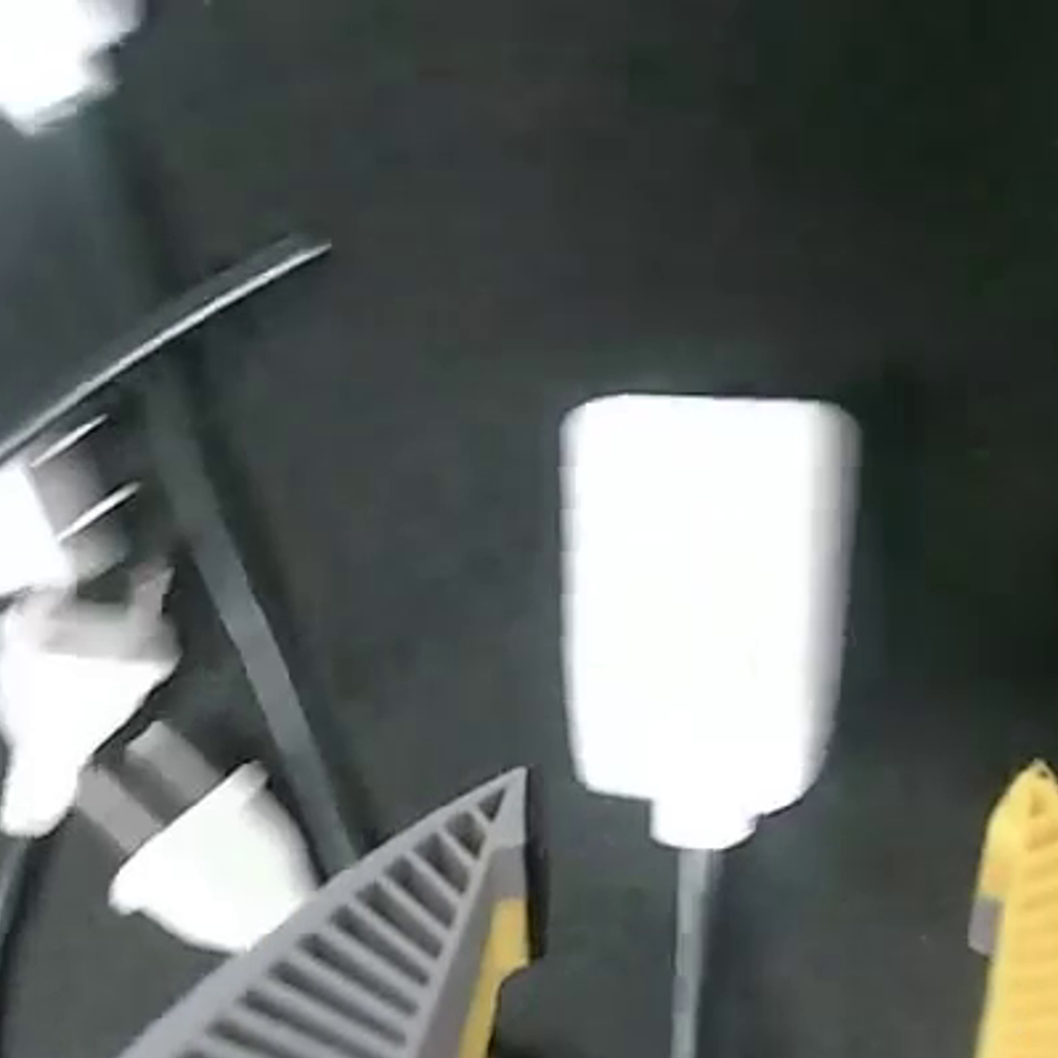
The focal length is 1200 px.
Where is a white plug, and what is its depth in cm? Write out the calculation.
Location: (709, 505)
Edge pixels: (709, 399), (709, 847)
Span in pixels = 847 - 399 = 448 px
True span ≈ 5.8 cm
Distance = focal length · true span / span in pixels = 1200 · 5.8 / 448 = 15.5 cm
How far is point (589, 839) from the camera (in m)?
0.178
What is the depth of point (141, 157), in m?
0.198
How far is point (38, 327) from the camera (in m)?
0.209
